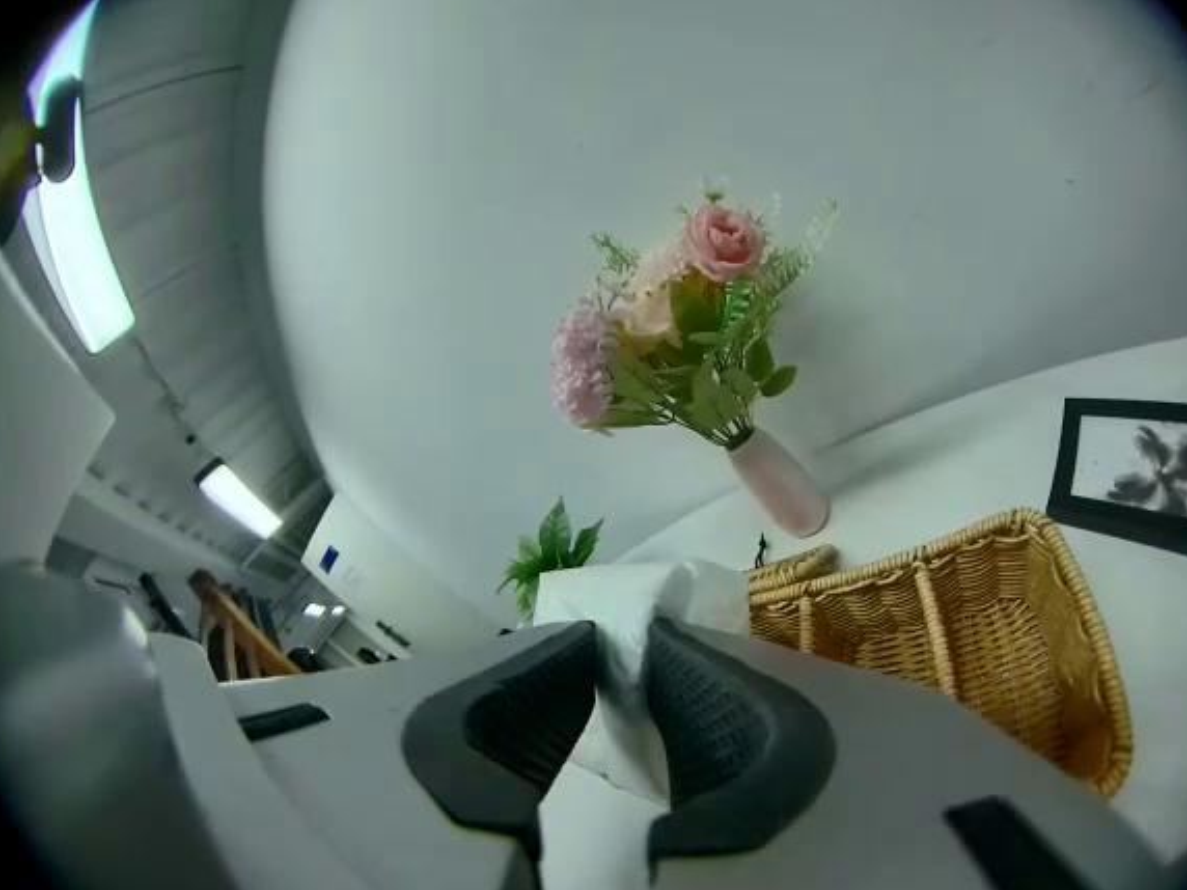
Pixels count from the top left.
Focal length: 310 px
Operator: I'd like to know the width of the pink vase.
A: 0.024 m B: 0.052 m
Robot: B
